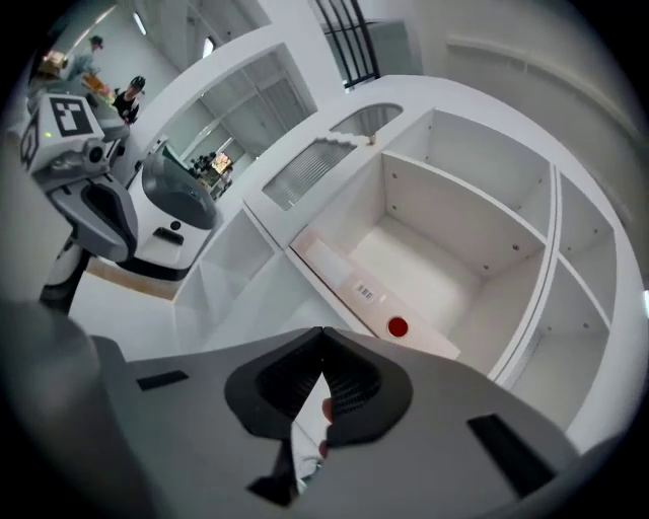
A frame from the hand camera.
I need the depth offset of pixel (226, 171) relative to the flat box located at (370, 301), please.
Options: 178.9 inches | 116.7 inches

178.9 inches

Estimate the camera's range to pixel (391, 203).
Options: 34.0 inches | 16.5 inches

16.5 inches

Give the depth of pixel (295, 289) relative to the camera.
Options: 3.9 inches | 1.9 inches | 7.9 inches | 16.0 inches

16.0 inches

Which one's nearer, pixel (355, 164) or pixel (425, 284)?
Options: pixel (355, 164) | pixel (425, 284)

pixel (355, 164)

Pixel (258, 326) or pixel (231, 326), which one's closer?
Options: pixel (258, 326) | pixel (231, 326)

pixel (231, 326)

How far is the flat box located at (370, 301) from pixel (295, 289)?
Options: 16.2 inches | 10.1 inches | 25.9 inches | 6.3 inches

10.1 inches

What's the straight distance from pixel (258, 326) over to pixel (231, 326)?
Options: 1.8 inches | 0.8 inches | 3.7 inches

3.7 inches

I'm wondering how far pixel (391, 203) is from pixel (226, 171).
Options: 78.1 inches | 259.4 inches | 142.3 inches | 472.7 inches

259.4 inches

